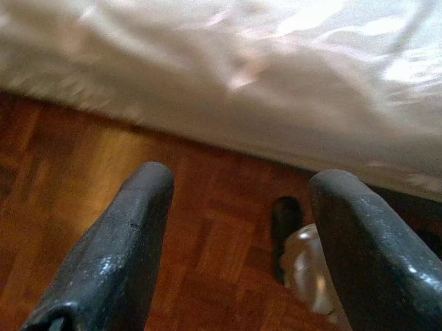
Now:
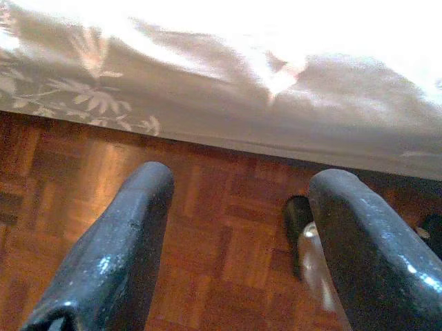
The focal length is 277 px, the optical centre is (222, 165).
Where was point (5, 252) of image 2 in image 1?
out of view
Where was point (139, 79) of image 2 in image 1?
[120, 68]
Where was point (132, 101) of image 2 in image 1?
[114, 90]
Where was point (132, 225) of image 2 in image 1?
on the gripper
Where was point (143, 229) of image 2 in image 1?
on the gripper
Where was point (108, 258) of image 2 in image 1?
on the gripper
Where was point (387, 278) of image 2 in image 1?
on the gripper
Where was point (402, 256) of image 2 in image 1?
on the gripper
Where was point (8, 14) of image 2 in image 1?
out of view
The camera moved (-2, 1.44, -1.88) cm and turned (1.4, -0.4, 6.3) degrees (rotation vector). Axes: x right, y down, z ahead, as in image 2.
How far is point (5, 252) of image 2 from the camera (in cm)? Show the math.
Match in image 1: out of view, so can't triangulate
Depth ≈ 79.8 cm
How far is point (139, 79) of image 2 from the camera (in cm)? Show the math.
Match in image 1: (120, 68)
Lens distortion: small
Corrected for the turn = (120, 68) rotated by (-1.4, 0.4, -6.3) degrees = (113, 87)
Shift in x = 113 - 139 = -26 px
Pixels from centre = 113 - 222 = -109 px
Depth = (focal length * move right - pixels from centre * move ahead) / shift = (277 * (-2) - (-109) * (-1.88)) / (-26) = (-554 - 204.92) / (-26) = -758.92 / (-26) = 29.2 cm
